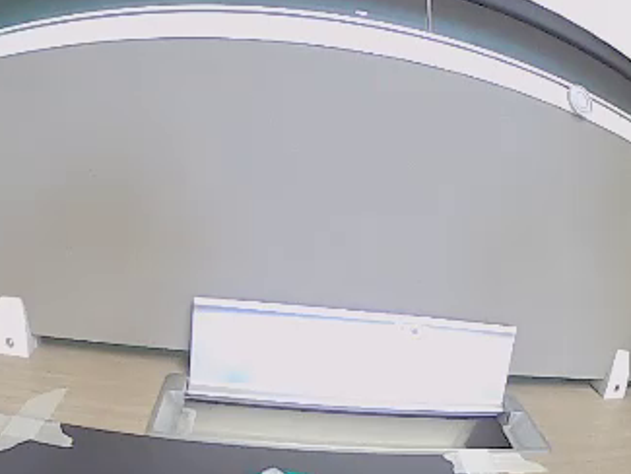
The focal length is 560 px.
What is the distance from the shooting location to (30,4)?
1.510 ft

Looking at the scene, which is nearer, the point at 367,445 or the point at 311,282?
the point at 367,445

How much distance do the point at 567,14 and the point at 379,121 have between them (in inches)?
11.62

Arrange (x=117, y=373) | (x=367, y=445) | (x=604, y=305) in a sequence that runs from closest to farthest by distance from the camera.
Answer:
(x=367, y=445), (x=117, y=373), (x=604, y=305)

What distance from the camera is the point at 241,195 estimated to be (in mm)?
473

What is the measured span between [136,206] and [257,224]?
0.353ft

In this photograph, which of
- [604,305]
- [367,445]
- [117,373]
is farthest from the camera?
[604,305]

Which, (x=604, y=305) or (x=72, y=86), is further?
(x=604, y=305)

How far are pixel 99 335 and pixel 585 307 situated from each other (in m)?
0.509

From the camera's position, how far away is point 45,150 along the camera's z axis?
44.7cm

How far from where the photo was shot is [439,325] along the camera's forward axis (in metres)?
0.501

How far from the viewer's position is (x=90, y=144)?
1.479 feet

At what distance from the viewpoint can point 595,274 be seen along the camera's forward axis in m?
0.512

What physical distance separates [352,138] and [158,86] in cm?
17.4

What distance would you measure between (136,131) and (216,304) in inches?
6.79

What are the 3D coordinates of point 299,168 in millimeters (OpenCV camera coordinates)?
(-12, -60, 472)

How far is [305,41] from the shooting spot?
44.7cm

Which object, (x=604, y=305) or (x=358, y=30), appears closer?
(x=358, y=30)

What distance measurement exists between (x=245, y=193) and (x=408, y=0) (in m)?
0.274

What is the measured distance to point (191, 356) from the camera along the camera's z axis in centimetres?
48.4

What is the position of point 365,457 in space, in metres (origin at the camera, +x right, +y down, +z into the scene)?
(0.041, 0.163, 0.389)

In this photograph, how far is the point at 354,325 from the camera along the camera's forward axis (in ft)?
1.618

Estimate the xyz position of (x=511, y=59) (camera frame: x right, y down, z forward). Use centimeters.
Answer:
(20.0, -18.8, 46.1)
